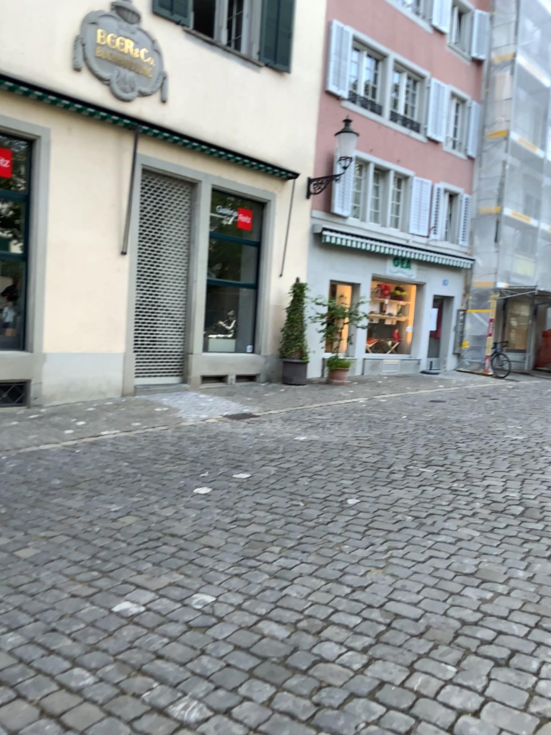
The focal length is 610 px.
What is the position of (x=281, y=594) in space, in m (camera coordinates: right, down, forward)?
(0.02, 1.14, 3.03)

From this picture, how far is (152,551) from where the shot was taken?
365 centimetres

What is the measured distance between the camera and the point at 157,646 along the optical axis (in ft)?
8.44

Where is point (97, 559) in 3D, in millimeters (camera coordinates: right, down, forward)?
(-1040, 1129, 3527)

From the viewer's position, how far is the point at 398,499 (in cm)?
460

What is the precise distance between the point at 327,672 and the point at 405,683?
0.97 feet

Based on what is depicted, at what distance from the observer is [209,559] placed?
350 cm

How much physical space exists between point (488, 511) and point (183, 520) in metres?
2.15

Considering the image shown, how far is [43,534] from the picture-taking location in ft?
12.9

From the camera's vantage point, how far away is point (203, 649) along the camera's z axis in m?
2.54

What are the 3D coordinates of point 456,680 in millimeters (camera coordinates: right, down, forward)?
(677, 1187, 2289)

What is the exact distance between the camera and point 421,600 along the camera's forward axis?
2945 millimetres

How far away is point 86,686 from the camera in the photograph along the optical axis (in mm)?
2303

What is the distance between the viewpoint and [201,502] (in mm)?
4648
